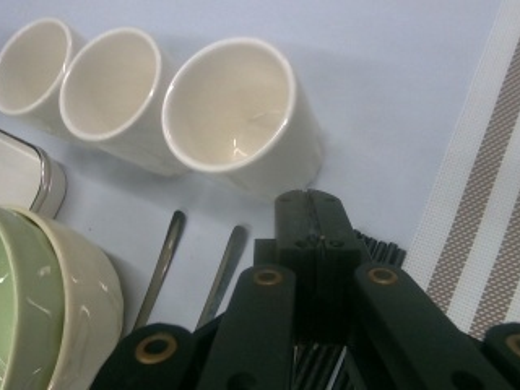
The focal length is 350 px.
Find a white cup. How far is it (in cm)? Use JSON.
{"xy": [241, 125], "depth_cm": 21.2}
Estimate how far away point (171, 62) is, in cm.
17.8
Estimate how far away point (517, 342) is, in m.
0.05
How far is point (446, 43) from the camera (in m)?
0.20
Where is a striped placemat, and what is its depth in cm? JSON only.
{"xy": [517, 229], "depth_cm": 16.4}
